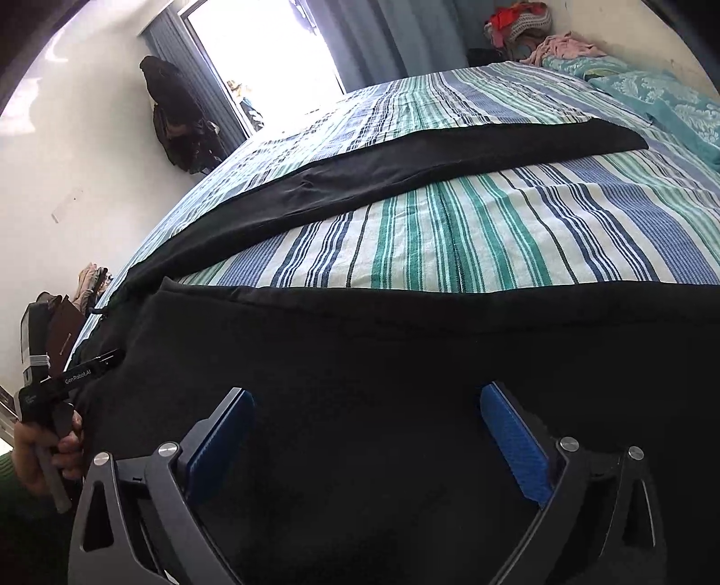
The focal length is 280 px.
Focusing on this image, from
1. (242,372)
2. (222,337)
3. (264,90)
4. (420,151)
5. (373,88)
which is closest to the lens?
(242,372)

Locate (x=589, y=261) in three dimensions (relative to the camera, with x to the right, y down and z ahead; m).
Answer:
(0.122, -0.026, 0.111)

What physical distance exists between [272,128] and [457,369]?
155.5 cm

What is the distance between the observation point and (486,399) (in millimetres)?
93

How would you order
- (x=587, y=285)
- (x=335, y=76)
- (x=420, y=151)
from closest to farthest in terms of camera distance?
(x=587, y=285), (x=420, y=151), (x=335, y=76)

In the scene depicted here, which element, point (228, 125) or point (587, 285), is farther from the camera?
point (228, 125)

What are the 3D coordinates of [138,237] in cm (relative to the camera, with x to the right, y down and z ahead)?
(-176.7, -56.3, 158.3)

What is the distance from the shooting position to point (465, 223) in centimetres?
16.5

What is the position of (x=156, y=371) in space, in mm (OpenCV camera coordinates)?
(-151, 45, 156)

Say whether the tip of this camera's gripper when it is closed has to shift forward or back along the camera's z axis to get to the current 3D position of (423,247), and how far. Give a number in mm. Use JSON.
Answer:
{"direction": "forward", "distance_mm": 30}

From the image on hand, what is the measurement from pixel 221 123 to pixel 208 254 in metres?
2.702

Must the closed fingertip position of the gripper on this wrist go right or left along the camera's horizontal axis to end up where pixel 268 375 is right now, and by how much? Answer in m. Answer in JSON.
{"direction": "left", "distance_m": 0.047}

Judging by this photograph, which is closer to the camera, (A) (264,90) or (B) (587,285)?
(B) (587,285)

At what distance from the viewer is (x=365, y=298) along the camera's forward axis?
0.136m

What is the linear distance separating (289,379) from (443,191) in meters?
0.185

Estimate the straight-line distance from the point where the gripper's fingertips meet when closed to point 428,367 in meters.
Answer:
0.034

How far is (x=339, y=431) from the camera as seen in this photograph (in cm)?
10.2

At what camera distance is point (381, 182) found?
245mm

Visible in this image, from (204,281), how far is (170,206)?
2.446 metres

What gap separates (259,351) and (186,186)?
2770 mm

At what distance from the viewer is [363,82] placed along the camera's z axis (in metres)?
1.673

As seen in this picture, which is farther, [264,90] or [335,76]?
[264,90]

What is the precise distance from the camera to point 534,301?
0.355 ft

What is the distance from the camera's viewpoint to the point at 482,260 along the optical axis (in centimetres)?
13.7

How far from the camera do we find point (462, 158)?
0.233 metres

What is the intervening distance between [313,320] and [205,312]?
0.097 meters

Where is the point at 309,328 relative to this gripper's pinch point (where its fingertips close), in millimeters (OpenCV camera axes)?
(-28, -27, 6)
